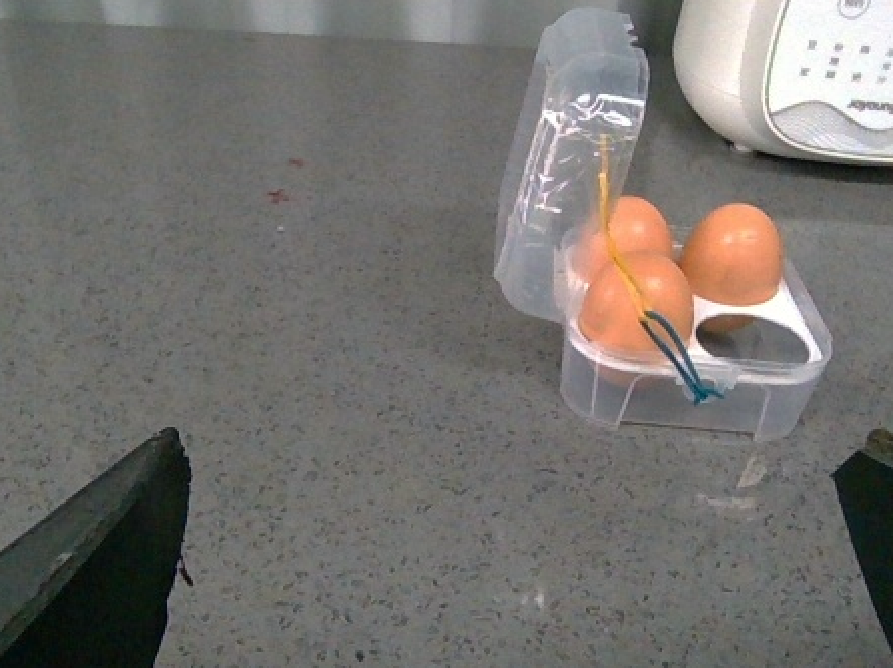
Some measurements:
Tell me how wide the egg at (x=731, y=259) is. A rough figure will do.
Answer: 4 cm
